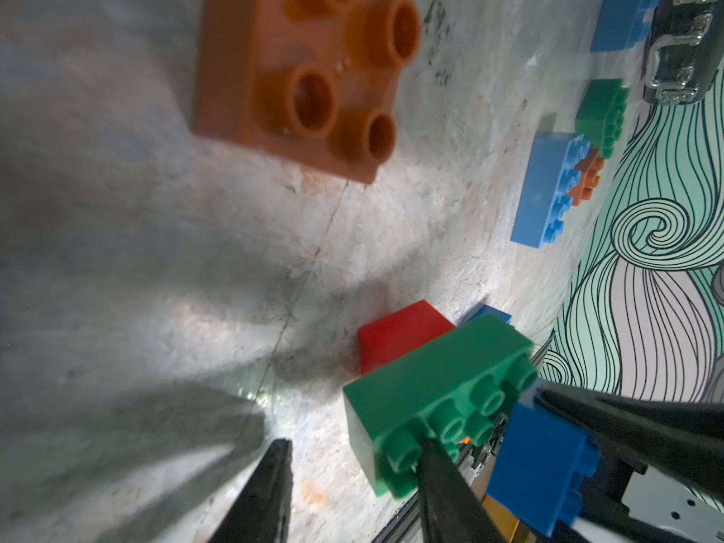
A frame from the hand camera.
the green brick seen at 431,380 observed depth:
9.7 centimetres
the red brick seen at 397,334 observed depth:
12.0 centimetres
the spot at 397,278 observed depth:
12.6 centimetres
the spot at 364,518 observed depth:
18.5 centimetres
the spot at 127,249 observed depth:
5.4 centimetres
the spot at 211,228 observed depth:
6.4 centimetres
